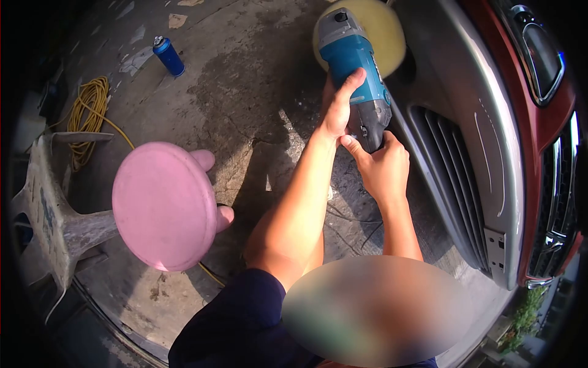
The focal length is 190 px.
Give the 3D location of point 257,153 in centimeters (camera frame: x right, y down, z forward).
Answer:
(-14.7, -11.7, 62.7)

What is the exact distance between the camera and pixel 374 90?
0.834ft

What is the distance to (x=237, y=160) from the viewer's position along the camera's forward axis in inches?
24.04

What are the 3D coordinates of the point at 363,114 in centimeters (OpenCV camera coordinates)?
(10.0, -11.6, 27.2)

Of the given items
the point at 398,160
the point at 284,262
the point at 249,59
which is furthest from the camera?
the point at 249,59

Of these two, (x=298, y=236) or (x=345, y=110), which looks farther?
(x=298, y=236)

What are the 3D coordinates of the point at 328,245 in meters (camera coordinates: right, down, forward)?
(0.116, 0.244, 0.764)

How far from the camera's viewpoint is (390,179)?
26.5cm

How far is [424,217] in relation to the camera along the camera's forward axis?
91.3cm

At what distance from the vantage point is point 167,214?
31.6 centimetres

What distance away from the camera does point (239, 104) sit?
59.3 centimetres

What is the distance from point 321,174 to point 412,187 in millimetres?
778

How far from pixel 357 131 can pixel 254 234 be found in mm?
338

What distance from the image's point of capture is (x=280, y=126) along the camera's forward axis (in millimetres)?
637

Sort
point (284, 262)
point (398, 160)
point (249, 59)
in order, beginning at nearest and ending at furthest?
point (398, 160) → point (284, 262) → point (249, 59)

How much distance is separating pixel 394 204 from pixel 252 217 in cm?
48.1

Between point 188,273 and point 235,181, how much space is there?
434 mm

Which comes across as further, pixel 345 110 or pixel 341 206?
pixel 341 206

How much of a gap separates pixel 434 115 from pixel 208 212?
1.787 feet

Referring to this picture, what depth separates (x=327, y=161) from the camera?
0.326 metres

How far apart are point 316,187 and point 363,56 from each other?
0.239m

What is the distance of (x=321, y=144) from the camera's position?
1.014 ft

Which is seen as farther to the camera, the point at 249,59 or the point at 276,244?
the point at 249,59
